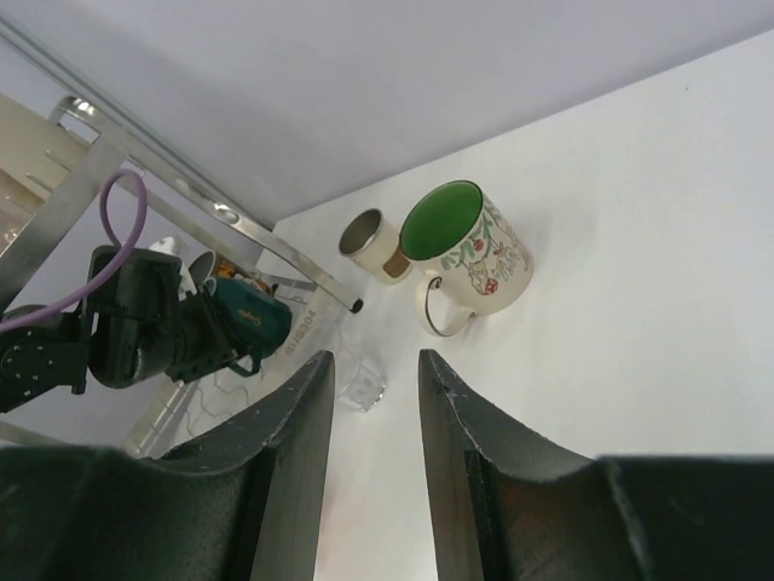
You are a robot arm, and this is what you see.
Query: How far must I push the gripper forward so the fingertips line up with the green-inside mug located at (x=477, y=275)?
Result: approx. 233 mm
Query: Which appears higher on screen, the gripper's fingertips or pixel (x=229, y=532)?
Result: the gripper's fingertips
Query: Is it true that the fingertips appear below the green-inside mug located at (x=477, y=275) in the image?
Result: yes
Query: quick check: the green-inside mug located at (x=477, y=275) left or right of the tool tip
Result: right
